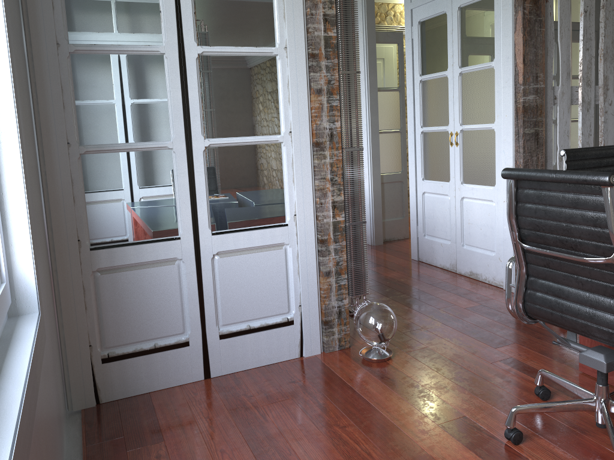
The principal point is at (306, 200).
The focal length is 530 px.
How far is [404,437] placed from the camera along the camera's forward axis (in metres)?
2.05

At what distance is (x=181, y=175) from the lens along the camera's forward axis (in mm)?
2491

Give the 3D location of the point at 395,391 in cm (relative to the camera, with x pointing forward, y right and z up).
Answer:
(241, 40, -87)

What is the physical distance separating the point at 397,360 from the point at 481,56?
2296mm

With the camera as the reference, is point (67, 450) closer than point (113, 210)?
Yes

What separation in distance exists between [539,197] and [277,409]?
1392 mm

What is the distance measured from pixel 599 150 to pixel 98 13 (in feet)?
8.94

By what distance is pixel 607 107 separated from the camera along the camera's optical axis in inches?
138

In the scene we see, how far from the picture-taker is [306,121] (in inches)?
107

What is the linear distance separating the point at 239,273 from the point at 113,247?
62cm

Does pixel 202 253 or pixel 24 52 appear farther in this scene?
pixel 202 253

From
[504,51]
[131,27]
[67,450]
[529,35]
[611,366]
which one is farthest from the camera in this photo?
[504,51]

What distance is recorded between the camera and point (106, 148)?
92.4 inches

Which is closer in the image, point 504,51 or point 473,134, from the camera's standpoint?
point 504,51

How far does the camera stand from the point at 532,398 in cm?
229

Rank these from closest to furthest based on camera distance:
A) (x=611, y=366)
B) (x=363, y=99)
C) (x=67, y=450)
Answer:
(x=611, y=366) → (x=67, y=450) → (x=363, y=99)

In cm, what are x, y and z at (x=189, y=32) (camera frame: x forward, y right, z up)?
(244, -54, 78)

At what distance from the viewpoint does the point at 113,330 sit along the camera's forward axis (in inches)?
96.2

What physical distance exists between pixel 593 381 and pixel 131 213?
7.34 ft

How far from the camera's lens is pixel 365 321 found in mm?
2681

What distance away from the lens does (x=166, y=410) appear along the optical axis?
235 cm

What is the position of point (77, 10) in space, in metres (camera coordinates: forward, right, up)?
(2.27, -0.98, 0.81)

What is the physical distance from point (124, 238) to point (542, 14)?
266 centimetres
